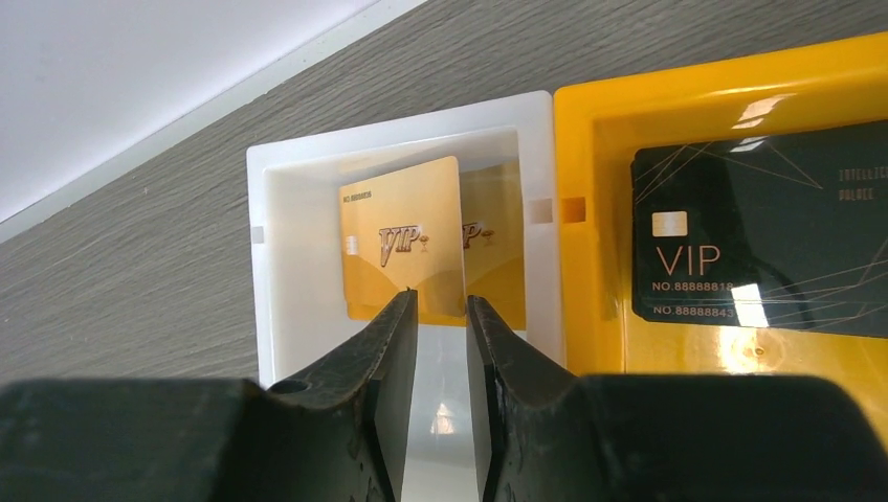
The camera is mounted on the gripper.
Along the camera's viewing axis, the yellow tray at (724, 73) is 112 millimetres out.
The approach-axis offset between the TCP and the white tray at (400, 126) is 49 millimetres.
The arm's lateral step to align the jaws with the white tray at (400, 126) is 13 millimetres left.
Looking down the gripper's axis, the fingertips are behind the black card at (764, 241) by 14 millimetres.
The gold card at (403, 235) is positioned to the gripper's left.
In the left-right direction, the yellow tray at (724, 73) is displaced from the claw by 72 millimetres right.
